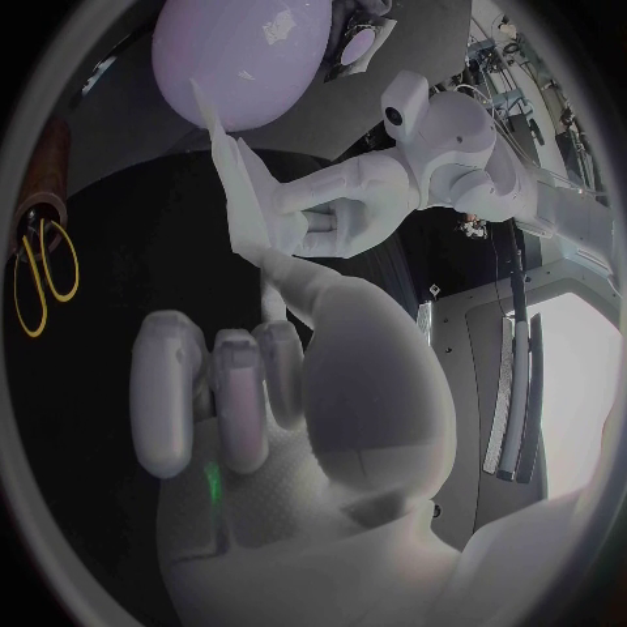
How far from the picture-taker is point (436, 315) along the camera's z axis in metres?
2.176

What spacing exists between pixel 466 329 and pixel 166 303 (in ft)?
8.631

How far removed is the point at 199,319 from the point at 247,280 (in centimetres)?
21.6

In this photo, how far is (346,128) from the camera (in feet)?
1.517

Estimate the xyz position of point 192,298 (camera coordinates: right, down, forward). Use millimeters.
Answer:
(-366, -36, 488)

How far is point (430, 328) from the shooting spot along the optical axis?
2071 millimetres

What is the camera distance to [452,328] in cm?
180.1

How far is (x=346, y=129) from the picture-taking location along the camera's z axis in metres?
0.467

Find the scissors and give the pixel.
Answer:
(47, 238)

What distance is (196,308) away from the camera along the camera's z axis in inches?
19.43

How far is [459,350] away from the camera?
1501 mm

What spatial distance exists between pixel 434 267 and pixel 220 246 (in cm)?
291.7

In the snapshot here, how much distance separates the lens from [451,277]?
221.3 cm

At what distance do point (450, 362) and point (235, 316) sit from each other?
201.9cm

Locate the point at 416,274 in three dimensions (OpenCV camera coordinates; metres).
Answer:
(1.756, -0.494, 2.533)
